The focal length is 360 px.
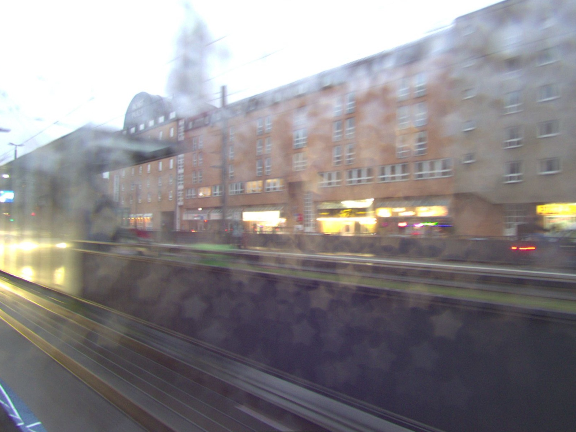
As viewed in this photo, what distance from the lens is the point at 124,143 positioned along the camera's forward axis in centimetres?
700

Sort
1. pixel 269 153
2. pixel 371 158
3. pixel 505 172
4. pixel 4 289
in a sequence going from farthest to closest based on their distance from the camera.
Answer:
pixel 269 153 > pixel 371 158 > pixel 505 172 > pixel 4 289

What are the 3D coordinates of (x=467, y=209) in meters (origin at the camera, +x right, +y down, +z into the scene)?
(15.85, -0.53, 31.70)

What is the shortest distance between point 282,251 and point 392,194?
21.5 metres

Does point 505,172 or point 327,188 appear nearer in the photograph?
point 505,172

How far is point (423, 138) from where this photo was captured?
3567cm

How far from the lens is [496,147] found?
29.1m

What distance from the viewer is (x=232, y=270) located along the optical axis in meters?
12.9

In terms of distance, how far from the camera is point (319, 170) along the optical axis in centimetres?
4184

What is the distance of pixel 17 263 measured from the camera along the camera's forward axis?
25.8 feet

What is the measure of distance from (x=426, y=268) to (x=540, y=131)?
23620 millimetres

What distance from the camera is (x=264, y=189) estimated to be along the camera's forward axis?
1888 inches

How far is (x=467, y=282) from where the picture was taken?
391 inches

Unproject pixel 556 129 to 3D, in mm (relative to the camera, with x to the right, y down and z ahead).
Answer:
(21888, -6908, 29216)

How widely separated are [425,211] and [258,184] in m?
23.5

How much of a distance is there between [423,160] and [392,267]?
25.2 meters

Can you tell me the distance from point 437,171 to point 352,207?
982cm

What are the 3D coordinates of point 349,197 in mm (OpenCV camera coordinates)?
(6695, -1934, 38951)

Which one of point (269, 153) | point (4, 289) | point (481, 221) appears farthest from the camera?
point (269, 153)

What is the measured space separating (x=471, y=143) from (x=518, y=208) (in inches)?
324

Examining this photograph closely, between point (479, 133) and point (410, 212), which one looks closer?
point (479, 133)

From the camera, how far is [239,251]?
17507 mm

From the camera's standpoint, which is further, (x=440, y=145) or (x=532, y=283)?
(x=440, y=145)
